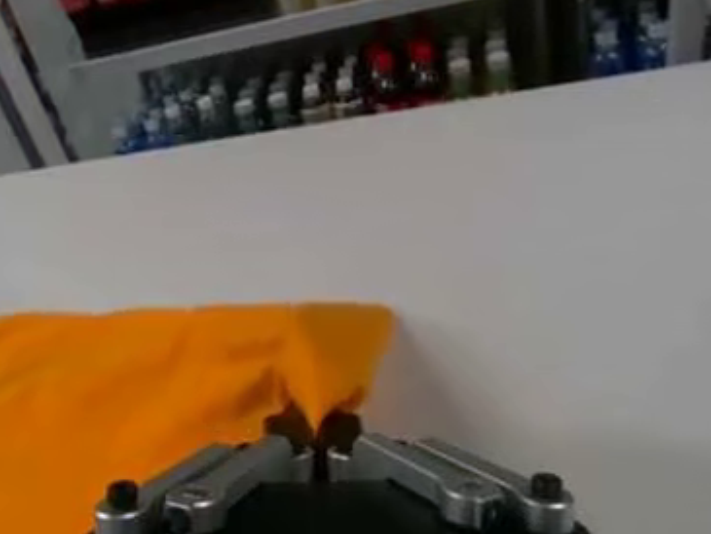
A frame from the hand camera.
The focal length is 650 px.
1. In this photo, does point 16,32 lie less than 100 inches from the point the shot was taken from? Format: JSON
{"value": true}
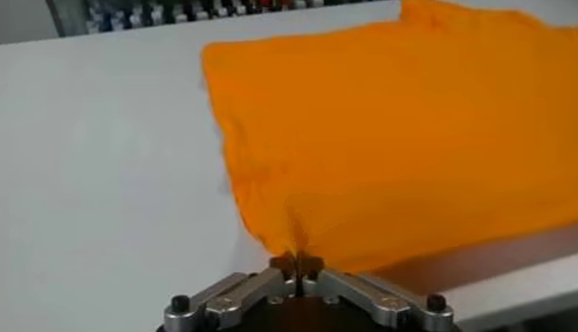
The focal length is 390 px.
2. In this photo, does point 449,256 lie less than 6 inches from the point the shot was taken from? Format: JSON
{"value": false}
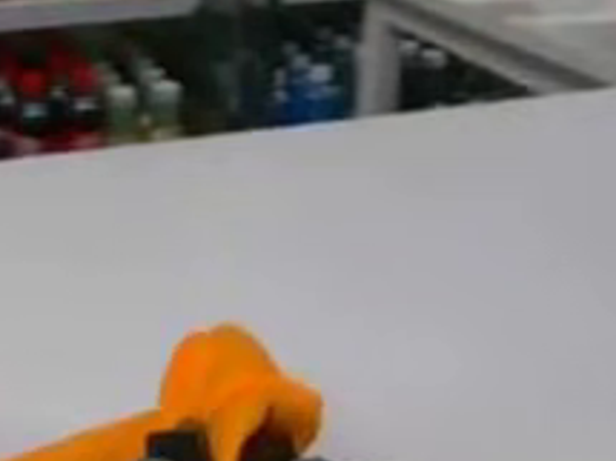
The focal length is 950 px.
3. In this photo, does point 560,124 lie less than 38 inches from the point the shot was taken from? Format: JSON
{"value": true}
